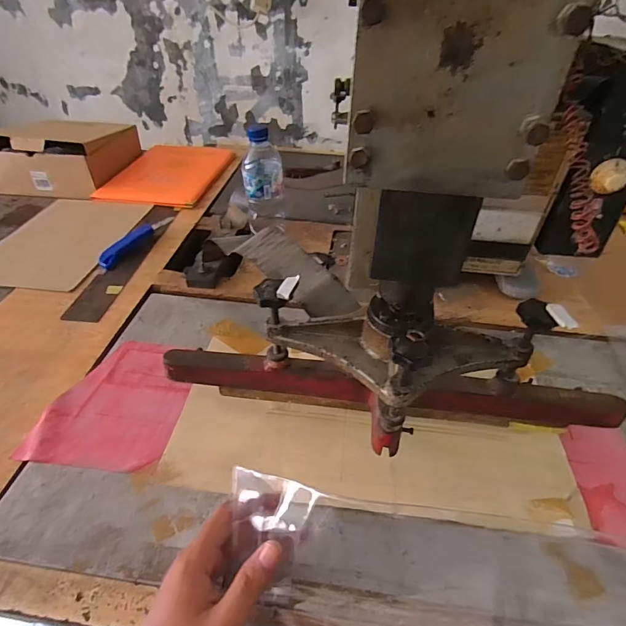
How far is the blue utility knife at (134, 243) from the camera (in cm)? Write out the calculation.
Edges: (103, 269), (172, 216)
Real span parallel to the image plane ≈ 17.0 cm
Apparent span = √((172 − 103)² + (269 − 216)²) = 87 px
Focal length ≈ 410 px
Depth = focal length × real span ÷ apparent span = 410 × 17.0 ÷ 87 = 80.1 cm
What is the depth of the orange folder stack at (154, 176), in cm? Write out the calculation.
Edges: (91, 196), (235, 155)
Real span parallel to the image plane ≈ 37.5 cm
Apparent span = √((235 − 91)² + (196 − 155)²) = 150 px
Depth = focal length × real span ÷ apparent span = 410 × 37.5 ÷ 150 = 102.5 cm
